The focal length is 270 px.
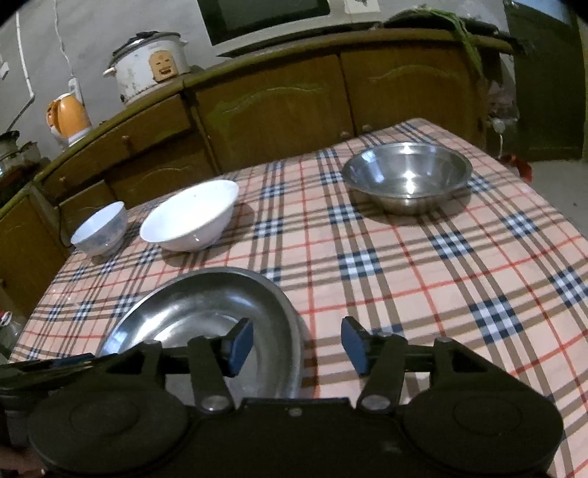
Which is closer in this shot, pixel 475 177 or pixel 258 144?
pixel 475 177

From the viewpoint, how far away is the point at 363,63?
0.523 meters

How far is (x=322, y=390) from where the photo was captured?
18.0 centimetres

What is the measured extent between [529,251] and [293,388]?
26.5 centimetres

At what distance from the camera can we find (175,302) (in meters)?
0.241

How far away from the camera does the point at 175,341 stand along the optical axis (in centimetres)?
22.1

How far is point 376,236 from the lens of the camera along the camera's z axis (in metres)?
0.295

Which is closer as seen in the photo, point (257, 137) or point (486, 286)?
point (486, 286)

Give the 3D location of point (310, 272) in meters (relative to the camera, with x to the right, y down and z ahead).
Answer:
(0.015, 0.015, 0.279)

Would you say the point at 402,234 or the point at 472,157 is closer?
the point at 402,234

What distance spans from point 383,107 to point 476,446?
2.356 feet

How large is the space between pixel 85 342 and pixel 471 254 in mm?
477

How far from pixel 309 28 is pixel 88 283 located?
2.523 ft

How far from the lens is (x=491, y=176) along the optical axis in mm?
316

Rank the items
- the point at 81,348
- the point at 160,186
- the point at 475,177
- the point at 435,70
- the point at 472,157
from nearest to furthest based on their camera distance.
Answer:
1. the point at 81,348
2. the point at 475,177
3. the point at 472,157
4. the point at 435,70
5. the point at 160,186

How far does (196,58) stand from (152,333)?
1164mm

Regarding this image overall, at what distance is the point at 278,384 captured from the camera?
0.535 feet

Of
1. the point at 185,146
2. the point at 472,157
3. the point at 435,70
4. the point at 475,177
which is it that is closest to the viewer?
the point at 475,177

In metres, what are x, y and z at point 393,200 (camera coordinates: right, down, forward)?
(0.108, -0.063, 0.283)

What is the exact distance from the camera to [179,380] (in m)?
0.188

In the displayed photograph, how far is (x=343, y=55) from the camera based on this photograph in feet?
1.690

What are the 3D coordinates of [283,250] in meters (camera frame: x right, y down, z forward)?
(-0.013, -0.008, 0.317)

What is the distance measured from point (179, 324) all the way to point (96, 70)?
1.447 m
